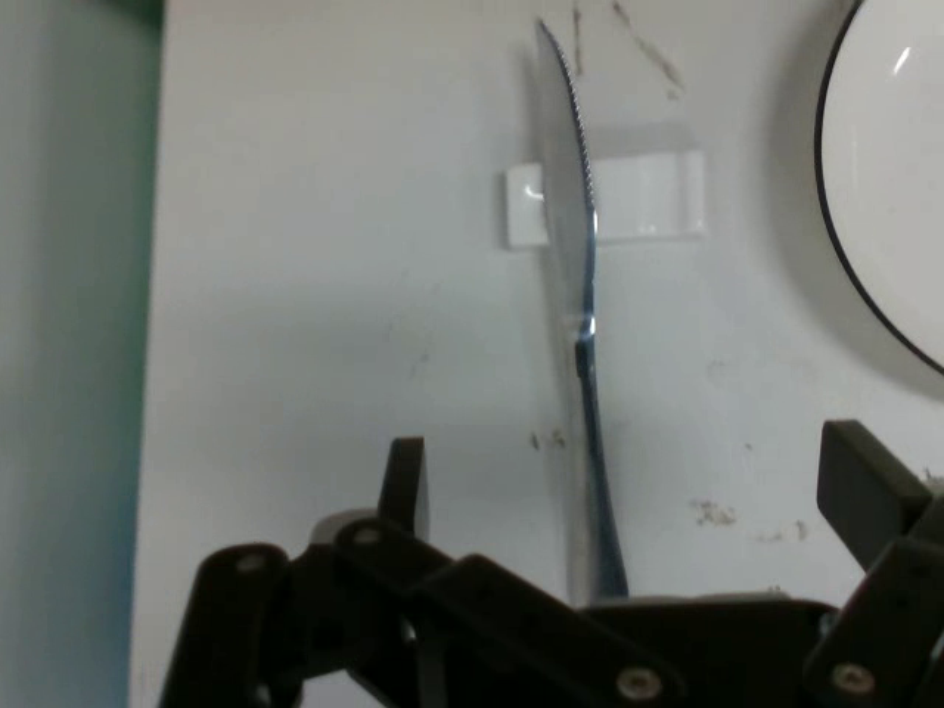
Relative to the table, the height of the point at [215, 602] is twenty-four centimetres.
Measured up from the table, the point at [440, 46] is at zero centimetres.
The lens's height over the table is thirty-five centimetres.
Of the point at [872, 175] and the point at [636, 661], the point at [636, 661] is higher.
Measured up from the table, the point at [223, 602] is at twenty-four centimetres.
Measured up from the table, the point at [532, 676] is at twenty-five centimetres.
